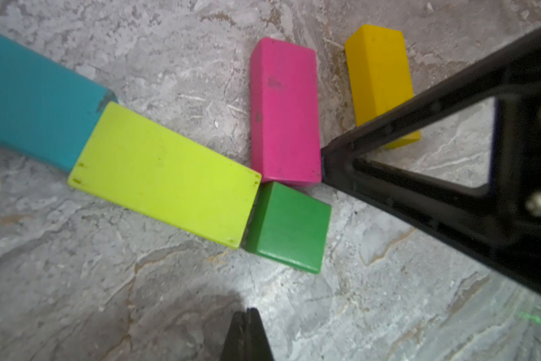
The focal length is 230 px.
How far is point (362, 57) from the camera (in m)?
0.122
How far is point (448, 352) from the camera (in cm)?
13.5
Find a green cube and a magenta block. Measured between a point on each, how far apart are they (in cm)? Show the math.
Green cube: pixel (286, 223), depth ≈ 9.3 cm
Magenta block: pixel (284, 110), depth ≈ 9.9 cm
Gap across the image ≈ 4.4 cm
Depth gap = 9.9 - 9.3 = 0.6 cm
Straight-line distance = sqrt(gap across the image^2 + depth gap^2) = sqrt(4.4^2 + 0.6^2) = 4.4 cm
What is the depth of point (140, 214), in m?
0.090
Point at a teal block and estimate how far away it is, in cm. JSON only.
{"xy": [2, 82], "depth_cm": 6.9}
